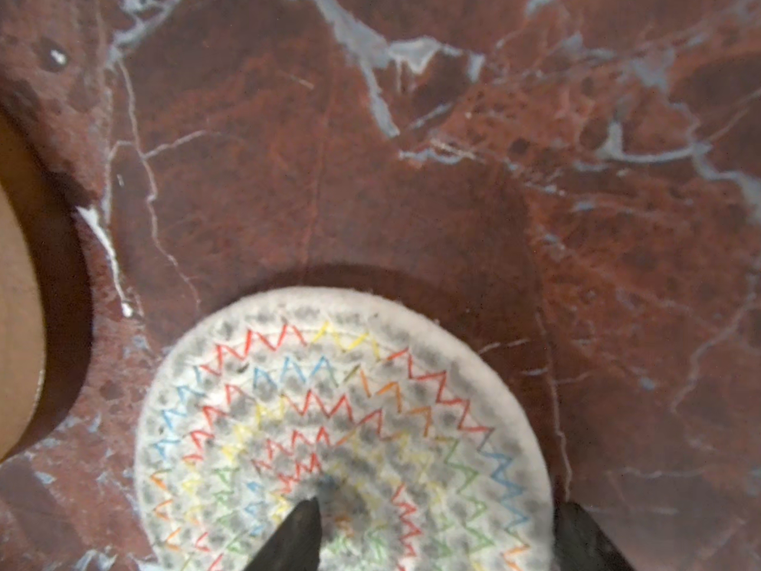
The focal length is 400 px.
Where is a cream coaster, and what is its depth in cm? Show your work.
Pixel: (340, 425)
Opposite edges: (134, 465), (545, 465)
Size in pixels = 545 - 134 = 411 px
Actual size ~ 10.2 cm
Depth = focal length * actual size / size in pixels = 400 * 10.2 / 411 = 9.9 cm
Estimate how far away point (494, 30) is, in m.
0.08
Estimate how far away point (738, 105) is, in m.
0.07
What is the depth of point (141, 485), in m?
0.10
